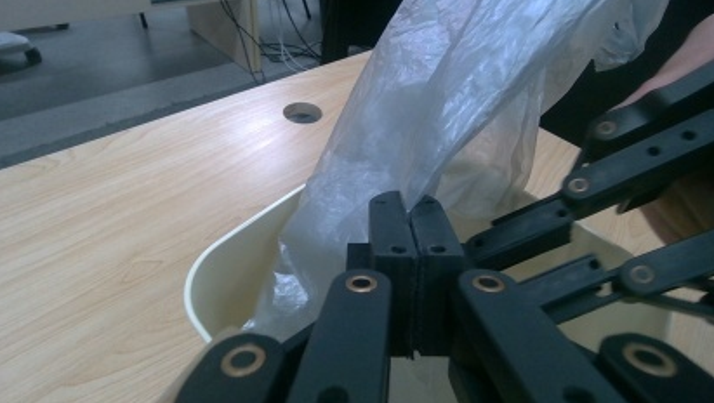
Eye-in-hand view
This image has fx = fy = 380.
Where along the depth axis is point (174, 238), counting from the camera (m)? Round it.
about 0.32 m
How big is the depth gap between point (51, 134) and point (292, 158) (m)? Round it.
about 0.82 m
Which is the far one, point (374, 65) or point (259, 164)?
point (259, 164)
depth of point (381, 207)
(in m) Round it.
about 0.10 m
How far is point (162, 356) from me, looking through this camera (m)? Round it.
about 0.25 m
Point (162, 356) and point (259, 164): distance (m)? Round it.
about 0.21 m
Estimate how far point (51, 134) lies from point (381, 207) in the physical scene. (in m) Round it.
about 1.53 m
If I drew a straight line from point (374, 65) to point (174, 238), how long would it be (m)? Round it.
about 0.26 m
